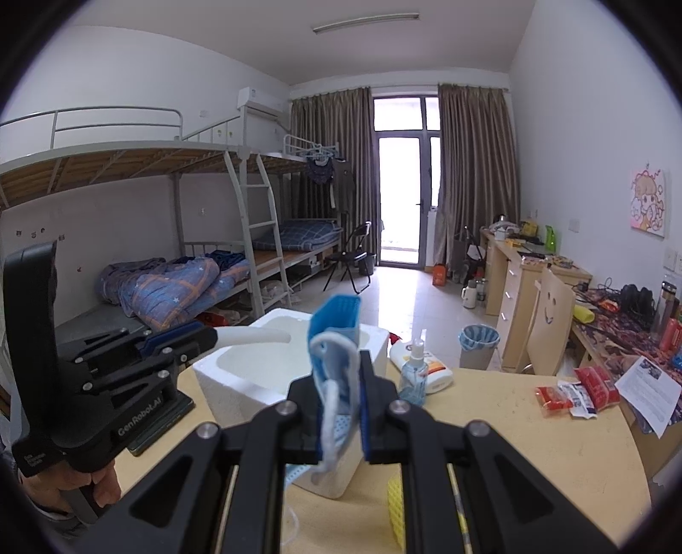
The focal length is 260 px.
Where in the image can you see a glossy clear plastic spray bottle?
(414, 375)

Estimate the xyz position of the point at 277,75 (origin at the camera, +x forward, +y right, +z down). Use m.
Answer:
(2.913, -0.979, -3.297)

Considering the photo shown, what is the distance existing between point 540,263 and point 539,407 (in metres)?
1.282

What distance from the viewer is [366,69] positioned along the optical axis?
2816 millimetres

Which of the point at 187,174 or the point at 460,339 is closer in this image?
the point at 460,339

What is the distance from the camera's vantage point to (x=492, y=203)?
2874 millimetres

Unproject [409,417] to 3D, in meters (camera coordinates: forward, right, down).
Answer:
(0.071, 0.021, 0.038)

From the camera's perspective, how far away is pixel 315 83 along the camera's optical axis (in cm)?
319.5

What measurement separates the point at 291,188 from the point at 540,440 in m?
4.234

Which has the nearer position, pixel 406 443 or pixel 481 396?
pixel 406 443

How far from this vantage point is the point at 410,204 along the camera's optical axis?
11.474 feet

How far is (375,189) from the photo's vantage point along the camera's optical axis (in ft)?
11.359

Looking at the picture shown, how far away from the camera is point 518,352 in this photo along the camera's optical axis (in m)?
1.423

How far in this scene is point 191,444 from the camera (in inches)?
2.20

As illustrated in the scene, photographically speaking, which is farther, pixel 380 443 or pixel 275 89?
pixel 275 89

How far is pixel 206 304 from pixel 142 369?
5.180 feet

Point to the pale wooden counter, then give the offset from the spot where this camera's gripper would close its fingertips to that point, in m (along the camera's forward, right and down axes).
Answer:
(512, 431), offset (0.177, 0.271, 0.188)

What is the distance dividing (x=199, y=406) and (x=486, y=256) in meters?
2.913

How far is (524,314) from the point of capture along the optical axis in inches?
52.89
